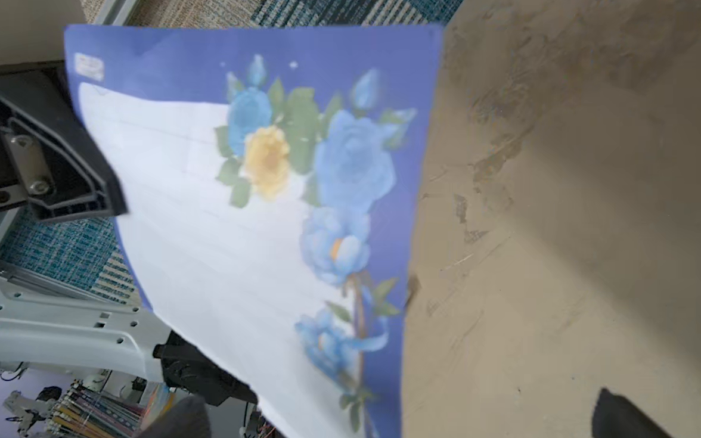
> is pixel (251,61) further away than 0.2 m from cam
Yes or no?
No.
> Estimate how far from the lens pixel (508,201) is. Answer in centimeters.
33 cm.
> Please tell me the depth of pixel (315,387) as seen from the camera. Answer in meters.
0.11 m.
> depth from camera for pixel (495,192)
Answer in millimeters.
348 mm.
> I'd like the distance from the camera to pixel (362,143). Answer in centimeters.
8 cm.
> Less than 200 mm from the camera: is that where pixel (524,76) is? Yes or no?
No.
